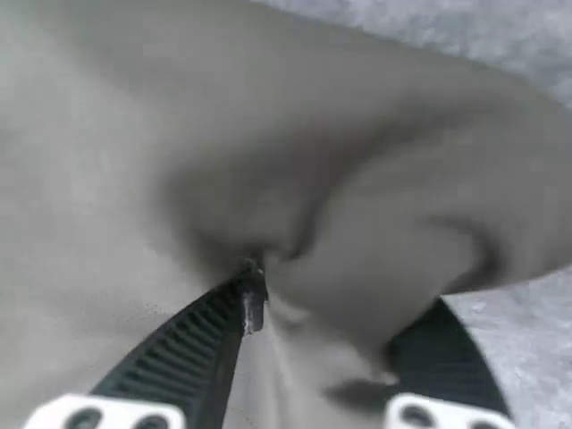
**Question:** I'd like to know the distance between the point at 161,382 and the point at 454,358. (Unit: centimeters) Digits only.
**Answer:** 6

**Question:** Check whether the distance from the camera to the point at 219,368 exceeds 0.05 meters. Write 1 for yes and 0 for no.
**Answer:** 1

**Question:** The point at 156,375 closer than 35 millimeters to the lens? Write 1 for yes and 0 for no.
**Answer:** 0

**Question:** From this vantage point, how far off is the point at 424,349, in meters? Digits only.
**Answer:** 0.09

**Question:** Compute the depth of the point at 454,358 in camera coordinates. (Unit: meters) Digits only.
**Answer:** 0.09

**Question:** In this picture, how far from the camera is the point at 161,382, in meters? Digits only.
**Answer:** 0.08

